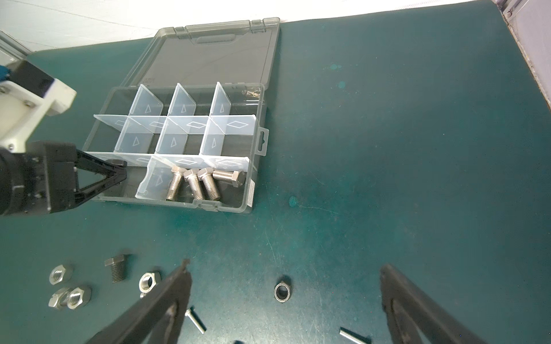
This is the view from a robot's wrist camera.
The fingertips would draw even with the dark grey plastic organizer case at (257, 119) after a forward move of 9.3 in.
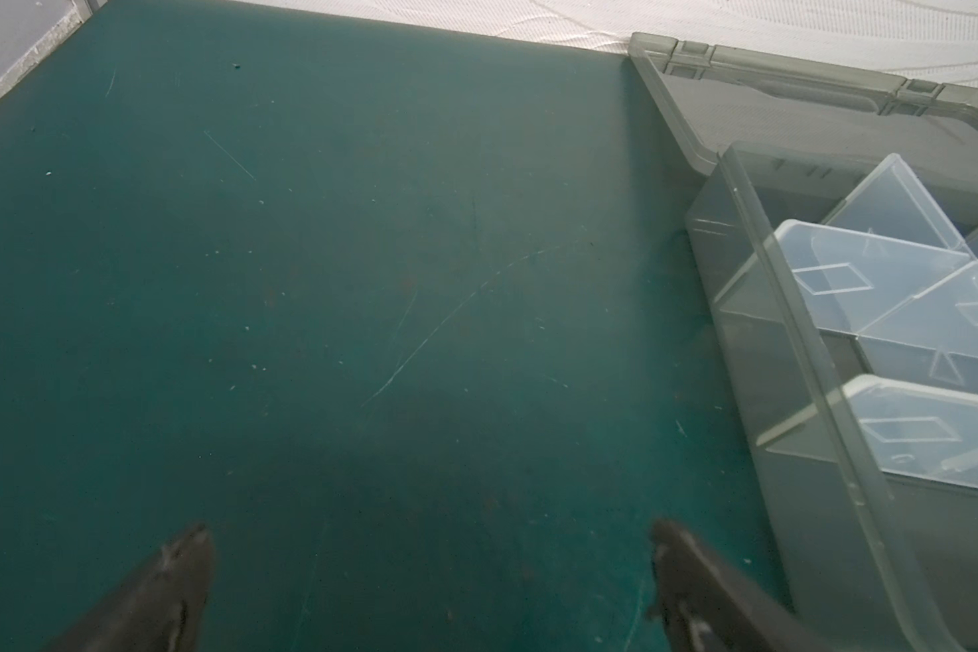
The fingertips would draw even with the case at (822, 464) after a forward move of 1.7 in.
